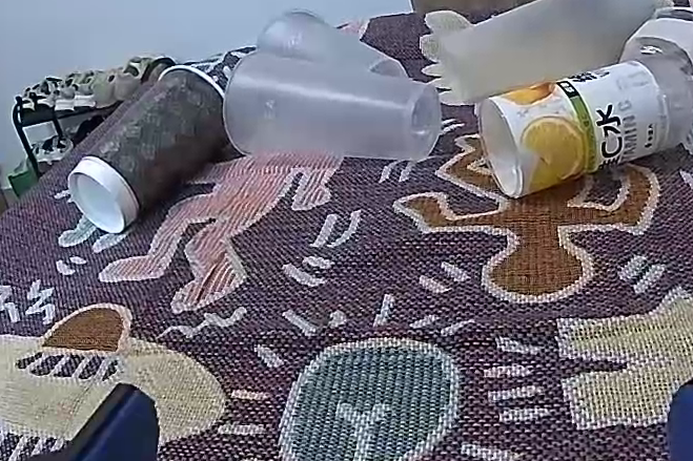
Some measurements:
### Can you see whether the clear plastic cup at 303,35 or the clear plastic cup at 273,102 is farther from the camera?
clear plastic cup at 303,35

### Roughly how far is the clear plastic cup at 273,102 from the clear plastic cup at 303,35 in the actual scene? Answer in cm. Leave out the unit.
12.9

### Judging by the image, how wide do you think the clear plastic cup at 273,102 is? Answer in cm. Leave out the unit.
7.1

